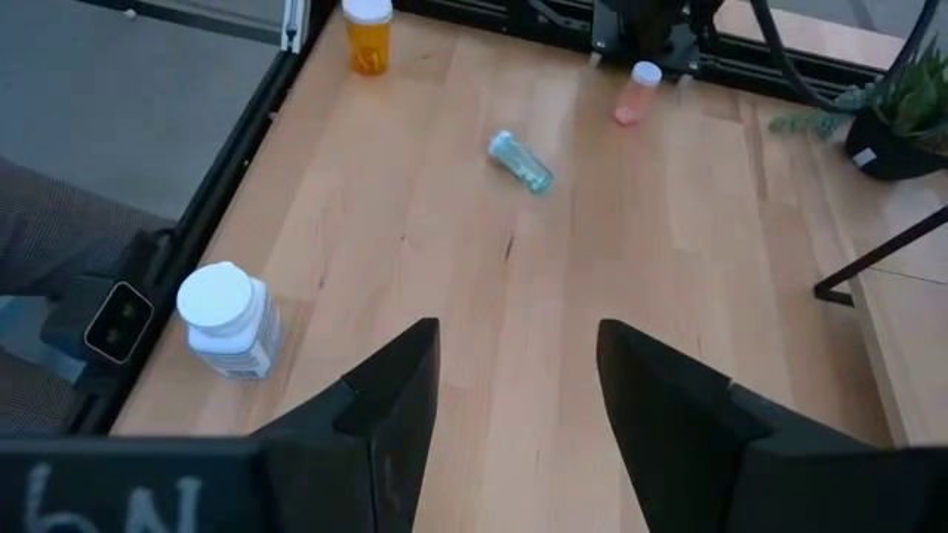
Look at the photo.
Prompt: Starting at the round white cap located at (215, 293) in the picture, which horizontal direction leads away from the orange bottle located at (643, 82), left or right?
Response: Left

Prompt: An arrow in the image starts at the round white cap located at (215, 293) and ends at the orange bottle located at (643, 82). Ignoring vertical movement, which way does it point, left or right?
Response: Right

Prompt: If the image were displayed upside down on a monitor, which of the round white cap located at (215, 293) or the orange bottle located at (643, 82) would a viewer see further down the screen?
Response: The orange bottle

